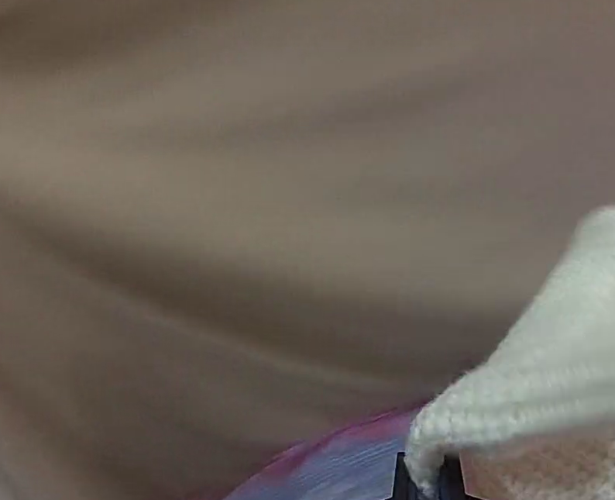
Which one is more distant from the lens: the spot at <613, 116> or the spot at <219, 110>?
The spot at <219, 110>
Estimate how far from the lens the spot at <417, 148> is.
12.7 inches
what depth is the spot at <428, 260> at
14.4 inches
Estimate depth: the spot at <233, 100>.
13.7 inches
